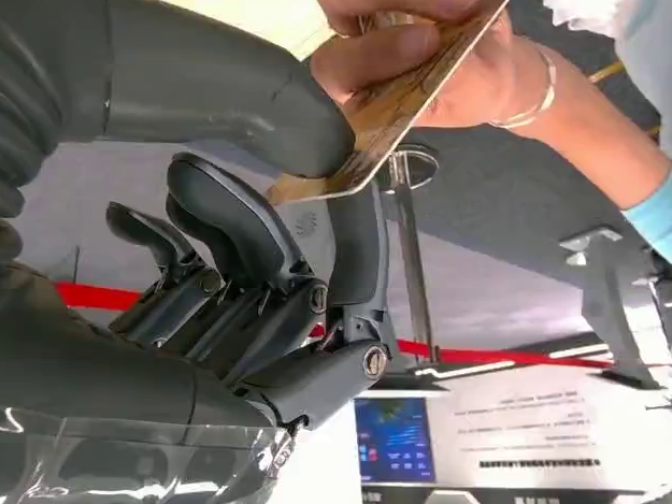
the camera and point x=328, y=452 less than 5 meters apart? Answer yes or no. Yes
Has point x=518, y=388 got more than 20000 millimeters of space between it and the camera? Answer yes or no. No
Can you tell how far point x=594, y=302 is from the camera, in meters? 2.915 meters
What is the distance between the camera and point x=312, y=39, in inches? 18.7 inches
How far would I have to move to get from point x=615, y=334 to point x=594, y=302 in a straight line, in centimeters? 23.7 centimeters
